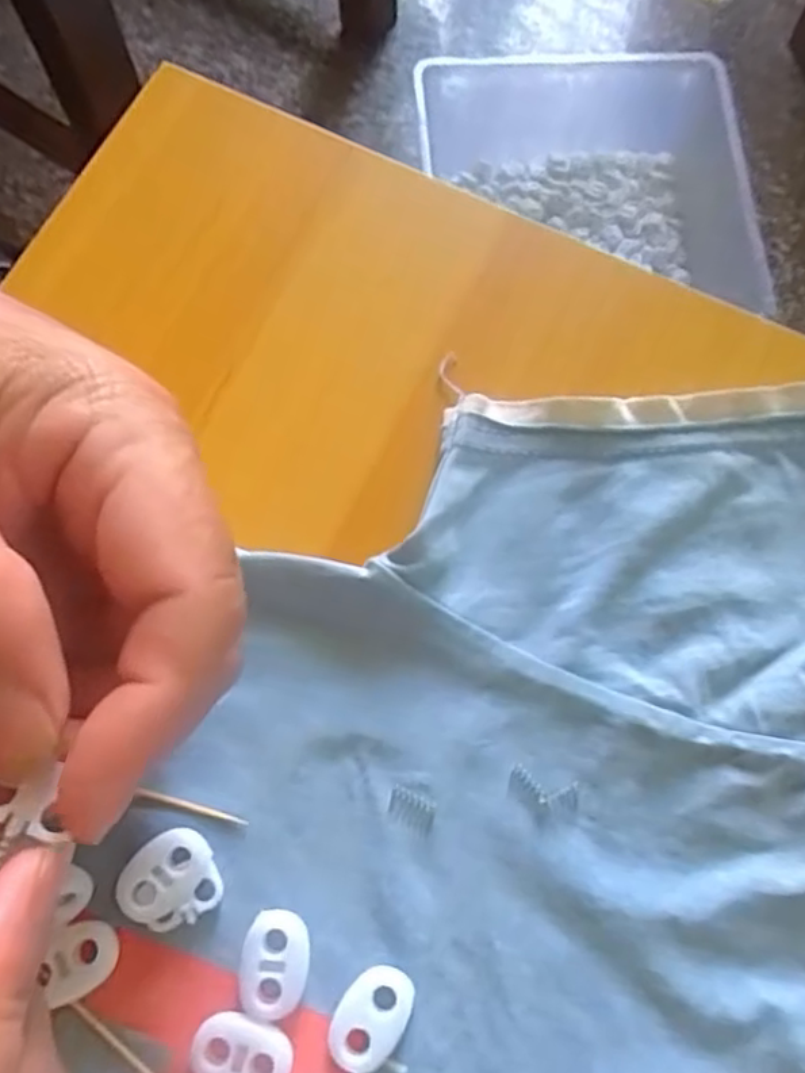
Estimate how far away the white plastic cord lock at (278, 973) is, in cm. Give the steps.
Endpoints: (284, 910), (266, 1023)
Physical span: about 2.6 cm
Span in the image = sqrt((284 - 266)^2 + (1023 - 910)^2) = 114 px
Focal length: about 820 px
Depth = focal length * physical span / span in the image = 820 * 2.6 / 114 = 18.7 cm
